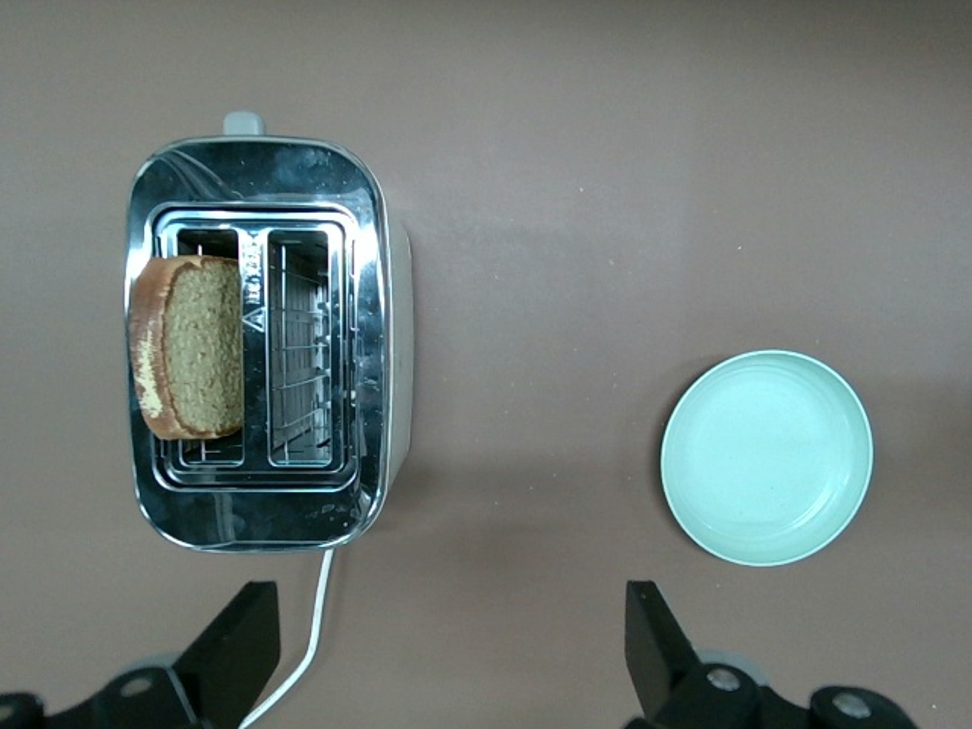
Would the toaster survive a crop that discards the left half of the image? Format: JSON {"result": "no"}
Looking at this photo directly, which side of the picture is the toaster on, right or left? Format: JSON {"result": "left"}
